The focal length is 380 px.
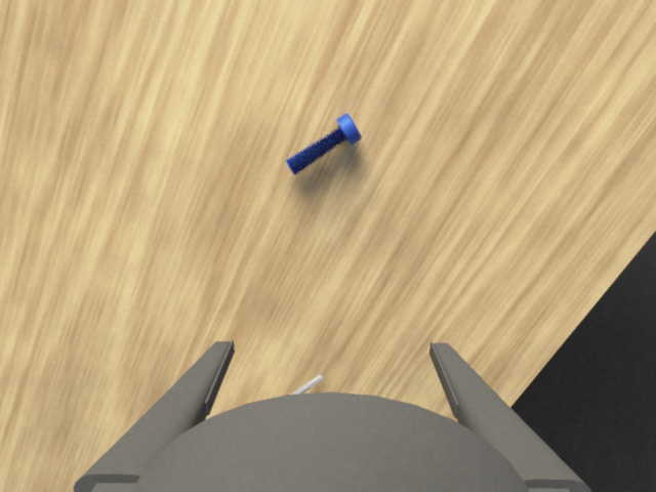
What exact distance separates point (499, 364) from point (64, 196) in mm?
291

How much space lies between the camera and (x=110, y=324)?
24.3cm

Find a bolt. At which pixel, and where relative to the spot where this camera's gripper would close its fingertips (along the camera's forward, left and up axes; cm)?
(327, 144), offset (7.0, 0.1, 8.7)

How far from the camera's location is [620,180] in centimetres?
21.8

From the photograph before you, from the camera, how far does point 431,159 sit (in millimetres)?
211

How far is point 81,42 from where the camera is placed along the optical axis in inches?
7.41

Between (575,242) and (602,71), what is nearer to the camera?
(602,71)

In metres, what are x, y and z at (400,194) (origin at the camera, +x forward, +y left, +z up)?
(0.218, -0.041, 0.030)

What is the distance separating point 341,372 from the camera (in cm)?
25.9

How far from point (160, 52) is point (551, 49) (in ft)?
0.650

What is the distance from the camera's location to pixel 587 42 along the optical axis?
19.3 centimetres

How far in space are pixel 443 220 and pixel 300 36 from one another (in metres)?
0.126

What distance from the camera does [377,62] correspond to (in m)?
0.194

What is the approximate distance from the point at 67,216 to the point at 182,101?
0.096 m

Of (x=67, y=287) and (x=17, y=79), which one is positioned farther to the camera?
(x=67, y=287)

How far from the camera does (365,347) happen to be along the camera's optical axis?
253mm

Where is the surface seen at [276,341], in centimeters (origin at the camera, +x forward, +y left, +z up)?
(25.0, 3.4, -6.3)
